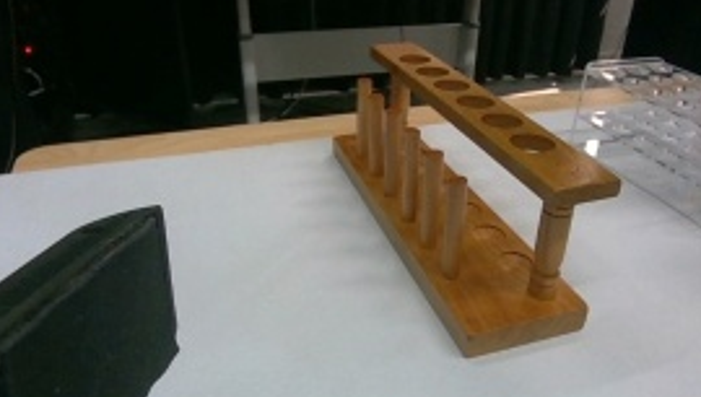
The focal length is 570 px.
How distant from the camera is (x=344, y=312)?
29.2 cm

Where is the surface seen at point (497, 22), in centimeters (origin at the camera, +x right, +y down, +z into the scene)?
(63.7, -76.4, 241.0)

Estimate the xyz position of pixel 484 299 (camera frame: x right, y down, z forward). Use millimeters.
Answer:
(67, 51, 277)

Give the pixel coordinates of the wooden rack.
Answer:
(468,195)

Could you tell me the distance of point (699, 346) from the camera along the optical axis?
266mm

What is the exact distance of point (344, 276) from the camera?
1.045 ft

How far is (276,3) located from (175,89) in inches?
22.59

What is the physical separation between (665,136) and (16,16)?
1941mm

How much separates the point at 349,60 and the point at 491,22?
2.850ft

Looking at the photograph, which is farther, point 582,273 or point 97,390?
point 582,273

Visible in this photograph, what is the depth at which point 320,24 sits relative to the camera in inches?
82.97

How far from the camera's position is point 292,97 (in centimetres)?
228.3

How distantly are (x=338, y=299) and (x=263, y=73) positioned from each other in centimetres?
159.6

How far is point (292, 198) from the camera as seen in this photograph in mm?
398

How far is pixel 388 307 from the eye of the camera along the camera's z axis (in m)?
0.30

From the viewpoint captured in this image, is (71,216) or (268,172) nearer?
(71,216)

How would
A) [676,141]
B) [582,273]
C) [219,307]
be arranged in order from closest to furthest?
[219,307] < [582,273] < [676,141]

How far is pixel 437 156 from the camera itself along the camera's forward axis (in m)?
0.29
